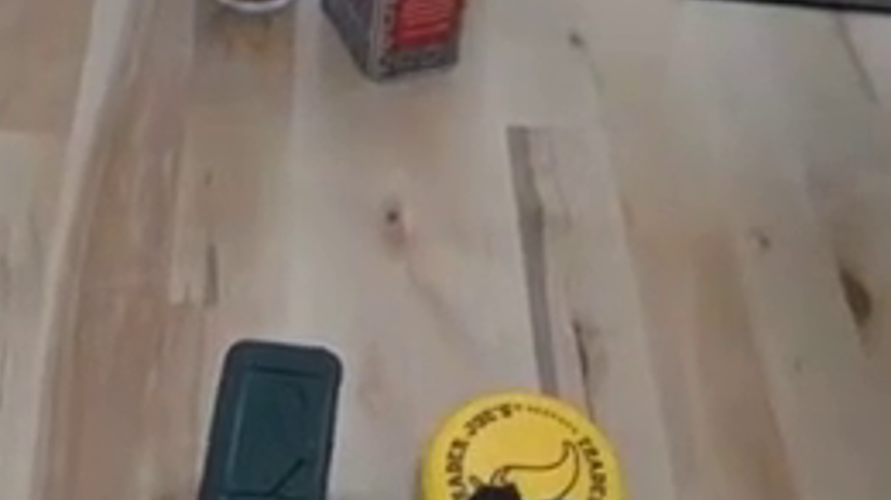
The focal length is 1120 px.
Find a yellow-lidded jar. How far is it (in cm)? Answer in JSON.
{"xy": [515, 436], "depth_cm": 26.3}
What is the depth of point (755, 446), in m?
0.400
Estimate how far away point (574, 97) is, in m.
0.491
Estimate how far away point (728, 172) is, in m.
0.477
